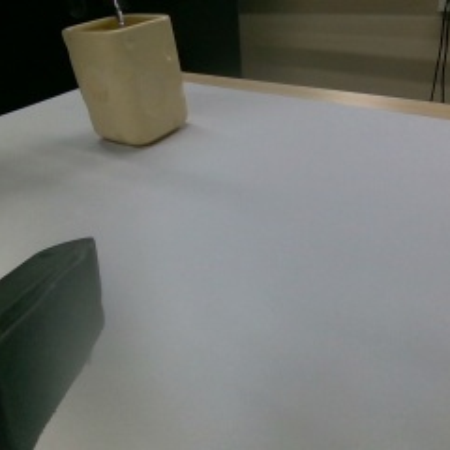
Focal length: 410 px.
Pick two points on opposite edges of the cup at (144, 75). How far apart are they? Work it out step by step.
True size ≈ 9.8 cm
Edge pixels: (81, 92), (179, 67)
Size in the image = √((179 − 81)² + (92 − 67)²) = 101 px
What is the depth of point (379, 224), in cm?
26.4
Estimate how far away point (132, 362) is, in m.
0.194
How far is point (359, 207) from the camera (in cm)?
28.1
